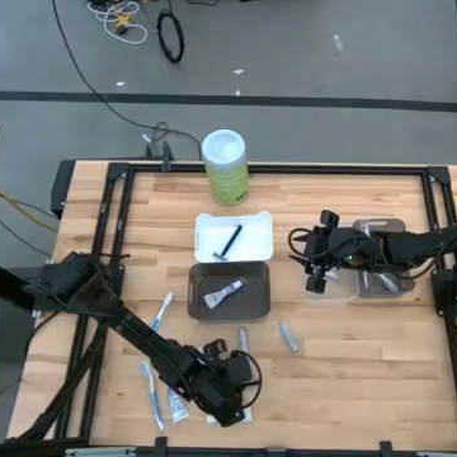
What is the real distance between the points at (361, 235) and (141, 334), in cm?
42.9
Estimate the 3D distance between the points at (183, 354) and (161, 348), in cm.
4.2
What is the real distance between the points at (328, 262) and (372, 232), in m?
0.113
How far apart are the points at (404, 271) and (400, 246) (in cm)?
4.9
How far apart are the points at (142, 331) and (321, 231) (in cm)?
42.2
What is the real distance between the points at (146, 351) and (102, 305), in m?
0.115
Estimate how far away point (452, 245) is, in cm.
72.1
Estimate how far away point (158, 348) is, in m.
0.710
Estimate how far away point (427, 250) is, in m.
0.749
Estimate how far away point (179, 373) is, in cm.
73.0
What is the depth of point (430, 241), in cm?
74.9
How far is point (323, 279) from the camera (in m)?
0.884
